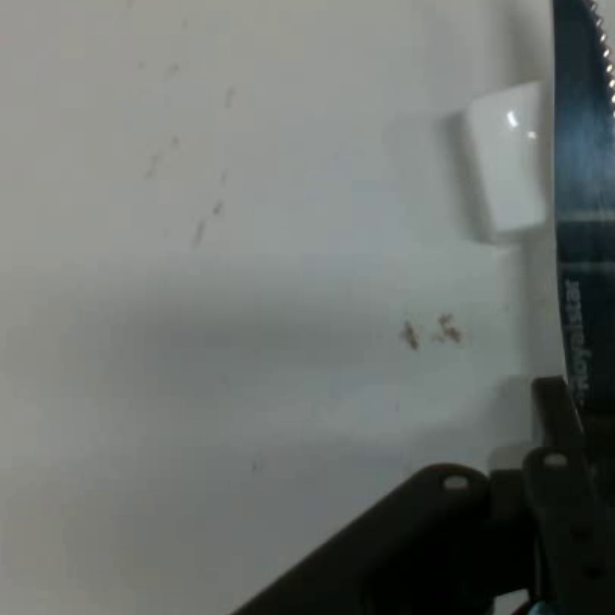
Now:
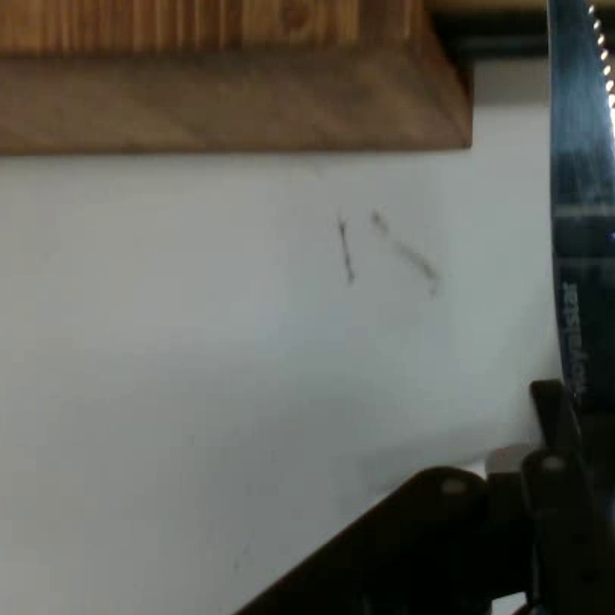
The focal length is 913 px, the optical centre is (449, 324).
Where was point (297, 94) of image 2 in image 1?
out of view
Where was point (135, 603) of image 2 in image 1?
[20, 290]
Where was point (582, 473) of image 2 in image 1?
on the gripper
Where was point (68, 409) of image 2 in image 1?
out of view
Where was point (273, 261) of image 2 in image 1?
out of view
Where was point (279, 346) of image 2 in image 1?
out of view
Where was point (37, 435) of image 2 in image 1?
out of view
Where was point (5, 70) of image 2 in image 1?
out of view
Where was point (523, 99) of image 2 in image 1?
out of view
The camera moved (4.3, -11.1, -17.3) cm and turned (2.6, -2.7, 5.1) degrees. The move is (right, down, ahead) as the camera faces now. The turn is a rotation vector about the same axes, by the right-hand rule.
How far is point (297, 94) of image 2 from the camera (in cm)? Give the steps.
Same point in image 1: out of view, so can't triangulate
Estimated depth ≈ 30.9 cm
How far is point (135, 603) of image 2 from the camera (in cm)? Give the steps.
Same point in image 1: (20, 290)
Lens distortion: small
Without the rotation = (20, 290) rotated by (-2.6, 2.7, -5.1) degrees = (72, 367)
Parallax in y = 367 - 603 = -236 px
Pixels from centre = 367 - 324 = 43 px
Depth = (focal length × move down - pixels from centre × move ahead) / parallax = (913 × (-11.1) - 43 × (-17.3)) / (-236) = (-10134.3 - (-743.9)) / (-236) = -9390.4 / (-236) = 39.8 cm
